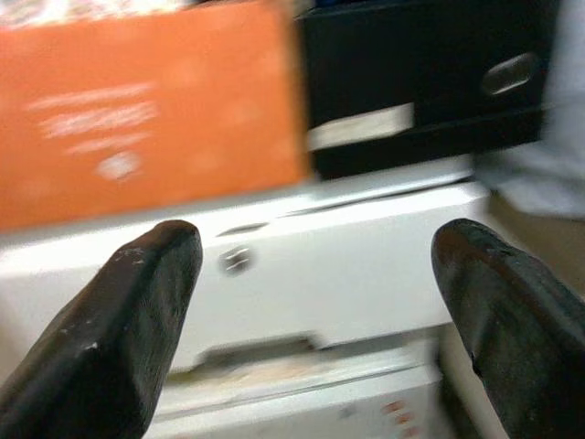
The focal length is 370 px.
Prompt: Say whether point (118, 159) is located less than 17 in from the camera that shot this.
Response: yes

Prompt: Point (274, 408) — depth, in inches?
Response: It's 17.3 in away.

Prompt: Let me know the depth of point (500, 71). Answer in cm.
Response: It's 27.9 cm away.

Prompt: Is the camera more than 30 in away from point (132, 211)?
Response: no

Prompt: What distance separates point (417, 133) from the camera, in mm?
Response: The camera is 297 mm from point (417, 133).

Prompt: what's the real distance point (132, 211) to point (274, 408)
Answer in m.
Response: Roughly 0.290 m.

